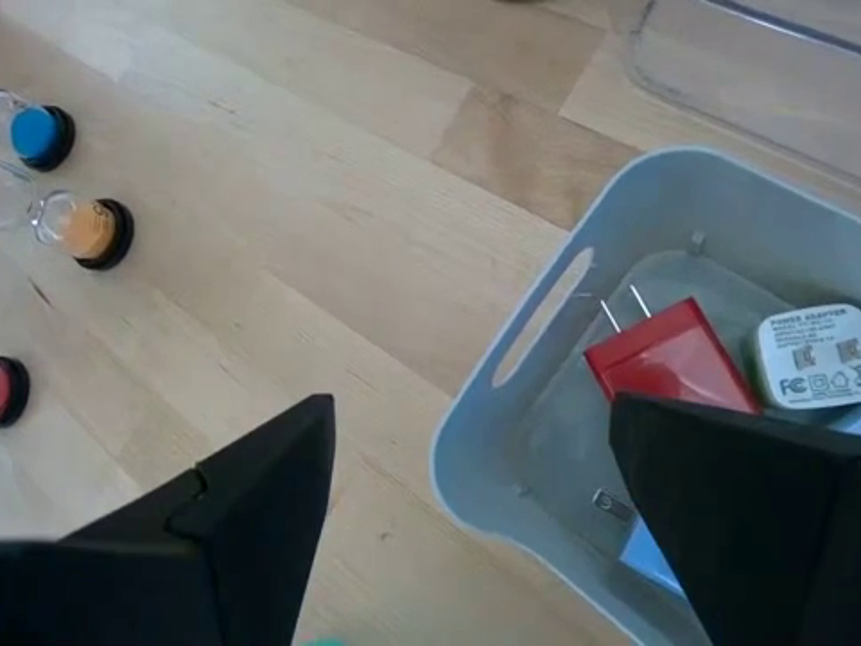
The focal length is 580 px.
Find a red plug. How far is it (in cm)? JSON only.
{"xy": [671, 359], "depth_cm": 21.2}
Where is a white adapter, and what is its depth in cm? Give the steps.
Location: (817, 352)
Opposite edges: (811, 307), (826, 408)
Span in pixels = sqrt((826 - 811)^2 + (408 - 307)^2) = 102 px
True span: about 3.3 cm
Distance = focal length * true span / span in pixels = 580 * 3.3 / 102 = 18.8 cm
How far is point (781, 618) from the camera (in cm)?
6.6
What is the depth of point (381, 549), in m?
0.27
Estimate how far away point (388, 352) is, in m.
0.29
